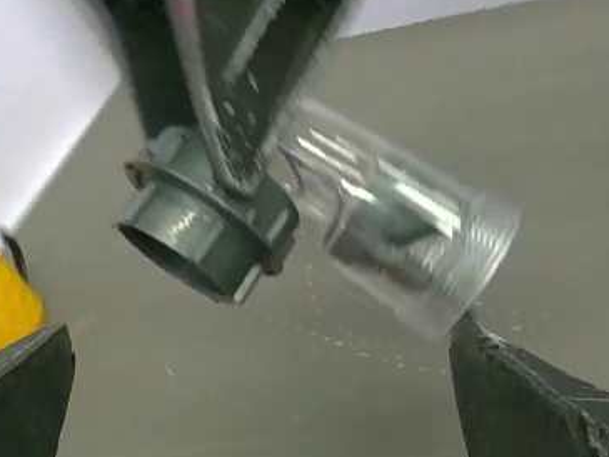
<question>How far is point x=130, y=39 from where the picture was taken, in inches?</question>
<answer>10 in</answer>
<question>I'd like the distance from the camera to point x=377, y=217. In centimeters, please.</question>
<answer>23 cm</answer>
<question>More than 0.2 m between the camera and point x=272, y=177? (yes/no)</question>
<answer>yes</answer>
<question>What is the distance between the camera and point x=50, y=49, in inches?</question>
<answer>35 in</answer>
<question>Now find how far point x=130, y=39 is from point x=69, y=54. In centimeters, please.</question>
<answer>73 cm</answer>
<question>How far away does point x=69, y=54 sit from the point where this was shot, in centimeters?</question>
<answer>92 cm</answer>
